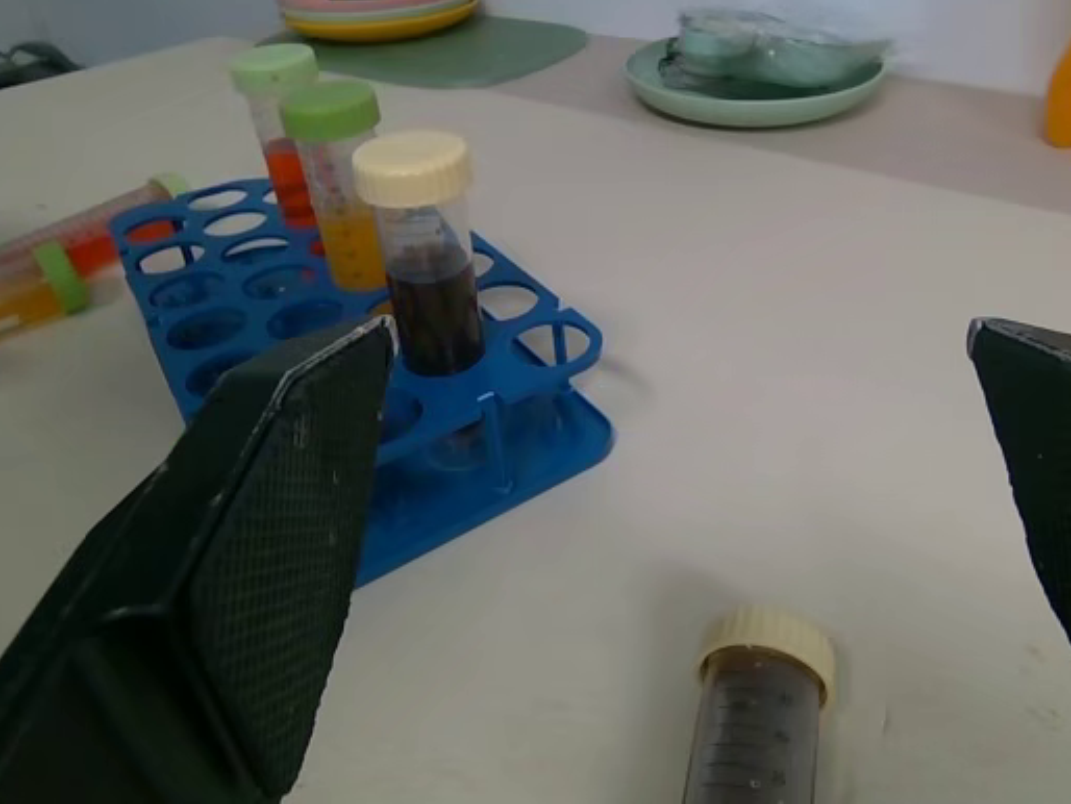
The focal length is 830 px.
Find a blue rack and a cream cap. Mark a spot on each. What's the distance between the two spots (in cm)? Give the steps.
Blue rack: pixel (228, 282), depth ≈ 31.7 cm
Cream cap: pixel (413, 167), depth ≈ 22.9 cm
Gap across the image ≈ 9.7 cm
Depth gap = 31.7 - 22.9 = 8.8 cm
Straight-line distance = √(gap across the image² + depth gap²) = √(9.7² + 8.8²) = 13.1 cm
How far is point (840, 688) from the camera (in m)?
0.21
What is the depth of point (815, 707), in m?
0.19
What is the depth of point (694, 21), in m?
0.60
